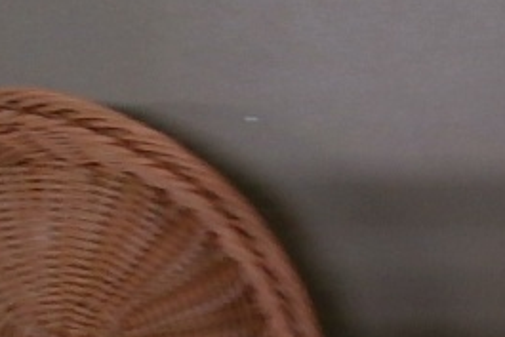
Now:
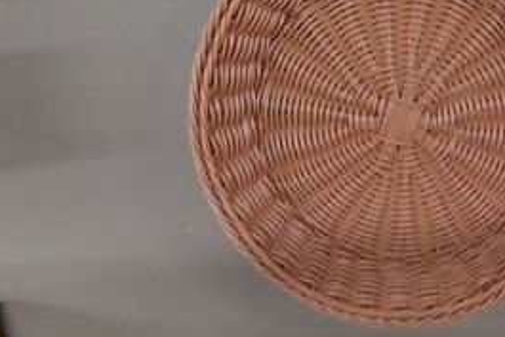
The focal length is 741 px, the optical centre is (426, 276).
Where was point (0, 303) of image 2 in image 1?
out of view
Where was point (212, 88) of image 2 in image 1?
out of view
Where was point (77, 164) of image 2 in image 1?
out of view
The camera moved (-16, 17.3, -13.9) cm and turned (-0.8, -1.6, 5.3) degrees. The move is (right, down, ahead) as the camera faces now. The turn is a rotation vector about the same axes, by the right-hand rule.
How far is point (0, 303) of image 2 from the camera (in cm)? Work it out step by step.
Same point in image 1: out of view, so can't triangulate
Estimated depth ≈ 61.3 cm
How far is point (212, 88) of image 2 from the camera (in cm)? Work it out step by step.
Same point in image 1: out of view, so can't triangulate
Estimated depth ≈ 51.1 cm
